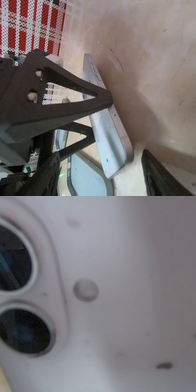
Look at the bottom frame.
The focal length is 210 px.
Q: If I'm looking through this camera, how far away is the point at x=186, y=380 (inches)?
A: 2.3
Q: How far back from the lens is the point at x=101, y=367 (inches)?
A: 2.3
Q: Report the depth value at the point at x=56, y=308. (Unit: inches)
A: 2.0
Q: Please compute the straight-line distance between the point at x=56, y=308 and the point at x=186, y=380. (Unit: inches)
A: 1.7
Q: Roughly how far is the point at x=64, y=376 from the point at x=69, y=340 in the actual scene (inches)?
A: 0.5
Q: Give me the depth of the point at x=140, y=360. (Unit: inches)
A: 2.2
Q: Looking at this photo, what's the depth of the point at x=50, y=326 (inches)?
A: 2.1
